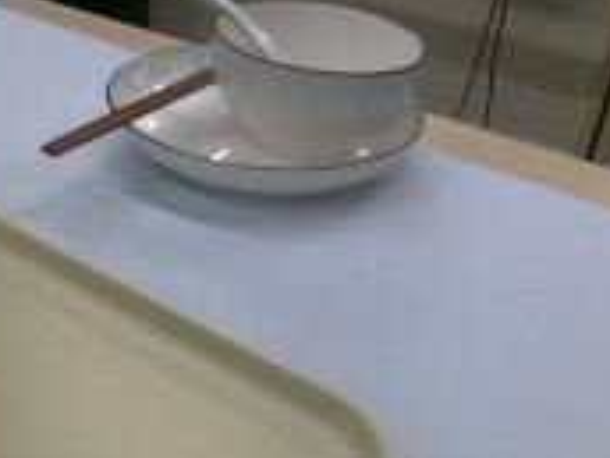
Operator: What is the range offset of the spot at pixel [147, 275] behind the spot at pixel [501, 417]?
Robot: About 4.9 centimetres.
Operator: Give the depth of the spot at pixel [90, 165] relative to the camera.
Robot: About 41.4 centimetres.
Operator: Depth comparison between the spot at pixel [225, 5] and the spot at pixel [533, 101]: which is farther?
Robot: The spot at pixel [533, 101].
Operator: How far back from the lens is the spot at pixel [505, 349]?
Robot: About 31.9 centimetres.
